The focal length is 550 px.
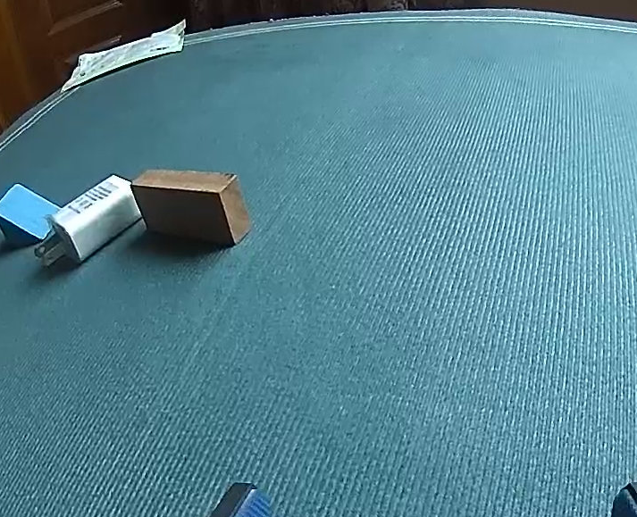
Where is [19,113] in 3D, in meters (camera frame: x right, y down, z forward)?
(-0.702, -0.349, 1.110)

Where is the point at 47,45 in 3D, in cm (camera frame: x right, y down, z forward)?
(-63.5, -49.3, 108.6)

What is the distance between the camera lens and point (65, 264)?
264 millimetres

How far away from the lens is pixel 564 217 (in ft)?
0.70

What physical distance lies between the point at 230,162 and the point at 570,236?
0.19 meters

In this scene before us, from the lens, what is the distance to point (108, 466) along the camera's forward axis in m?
0.16

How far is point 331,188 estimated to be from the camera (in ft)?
0.86

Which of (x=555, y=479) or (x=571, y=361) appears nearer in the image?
(x=555, y=479)

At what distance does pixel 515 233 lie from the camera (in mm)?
209

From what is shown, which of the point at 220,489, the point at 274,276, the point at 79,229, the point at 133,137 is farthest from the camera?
the point at 133,137

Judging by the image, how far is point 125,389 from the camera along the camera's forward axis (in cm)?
18.7

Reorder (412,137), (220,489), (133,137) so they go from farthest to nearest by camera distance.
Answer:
(133,137) > (412,137) > (220,489)

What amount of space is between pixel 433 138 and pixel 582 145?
7.9 cm

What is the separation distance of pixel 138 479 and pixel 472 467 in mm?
101

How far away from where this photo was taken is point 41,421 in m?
0.18

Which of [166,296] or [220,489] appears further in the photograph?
[166,296]

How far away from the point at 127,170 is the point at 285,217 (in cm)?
14.4

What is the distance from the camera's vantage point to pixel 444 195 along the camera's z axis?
240 mm

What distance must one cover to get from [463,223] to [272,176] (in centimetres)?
10.8

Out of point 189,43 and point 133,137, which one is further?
point 189,43

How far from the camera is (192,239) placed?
0.25 metres

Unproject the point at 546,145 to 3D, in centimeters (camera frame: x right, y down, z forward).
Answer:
(11.4, -6.1, 26.3)

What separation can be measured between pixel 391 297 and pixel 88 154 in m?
0.28
